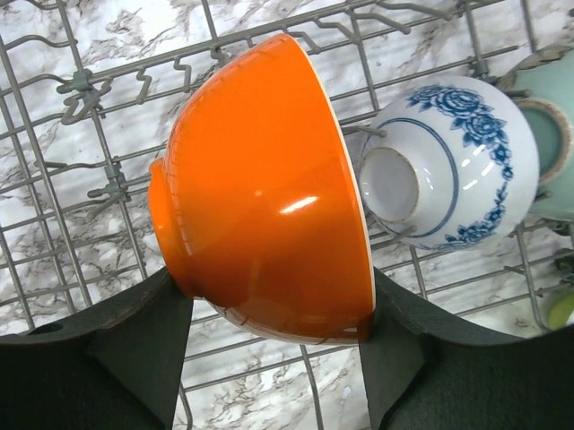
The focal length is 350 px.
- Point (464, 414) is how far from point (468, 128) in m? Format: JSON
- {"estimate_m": 0.165}
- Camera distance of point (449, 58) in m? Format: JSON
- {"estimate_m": 0.313}
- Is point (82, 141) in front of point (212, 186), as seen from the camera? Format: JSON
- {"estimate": false}
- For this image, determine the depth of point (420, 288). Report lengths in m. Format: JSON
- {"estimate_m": 0.317}
